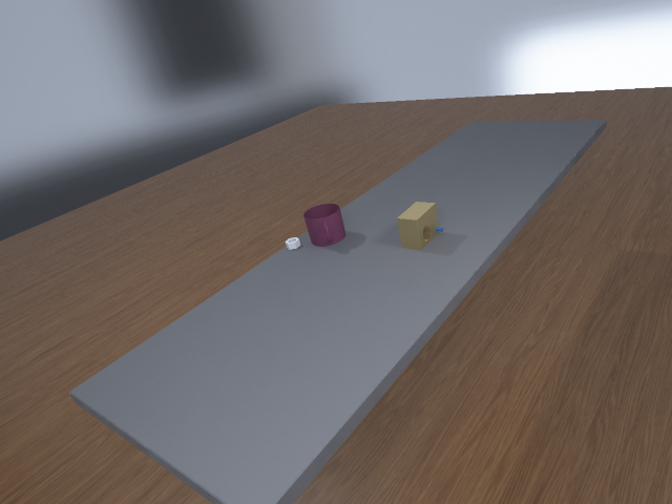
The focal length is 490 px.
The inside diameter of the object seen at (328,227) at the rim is 9.0 centimeters.
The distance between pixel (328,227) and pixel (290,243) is 12.6 centimeters.
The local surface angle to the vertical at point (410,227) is 0 deg.
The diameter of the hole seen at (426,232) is 3.8 centimeters.
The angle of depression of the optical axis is 26 deg.
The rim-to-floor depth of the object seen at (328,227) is 7.1 centimeters.
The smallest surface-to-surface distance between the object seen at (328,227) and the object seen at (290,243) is 2.7 centimeters.
